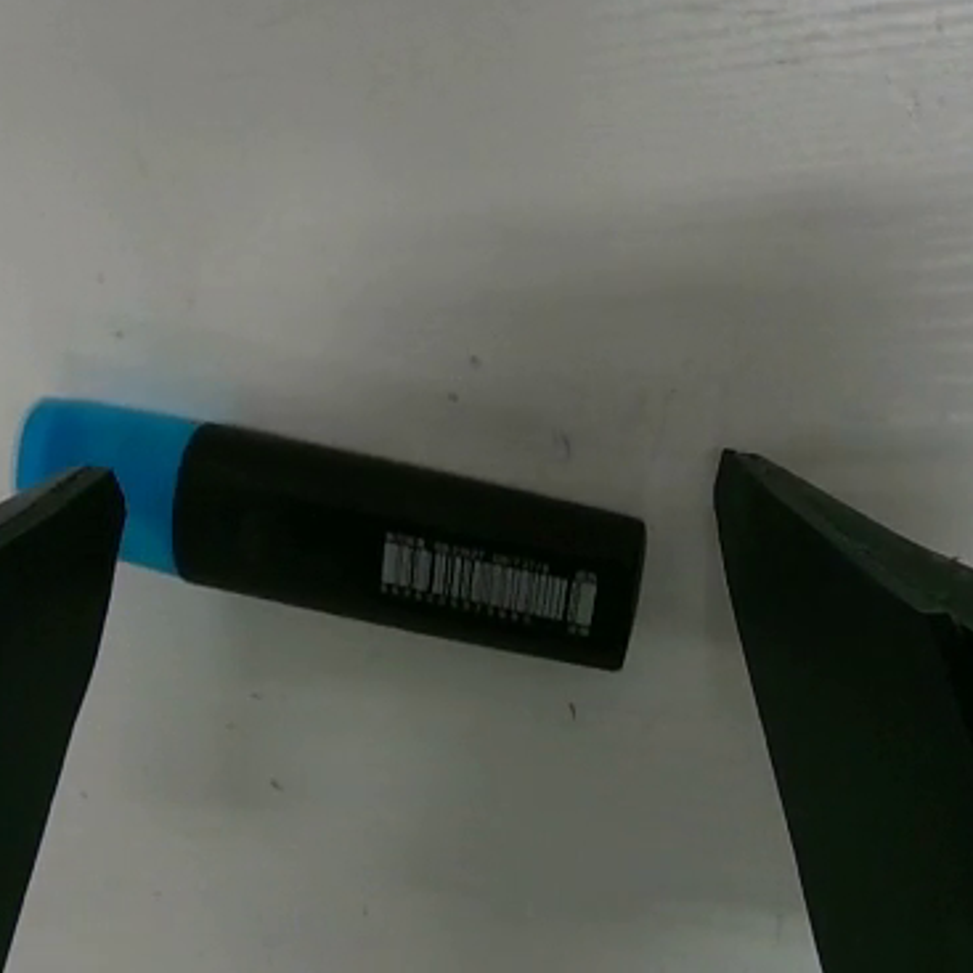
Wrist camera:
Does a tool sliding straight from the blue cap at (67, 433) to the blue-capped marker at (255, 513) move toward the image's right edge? yes
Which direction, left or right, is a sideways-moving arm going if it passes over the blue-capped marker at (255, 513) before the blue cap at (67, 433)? left
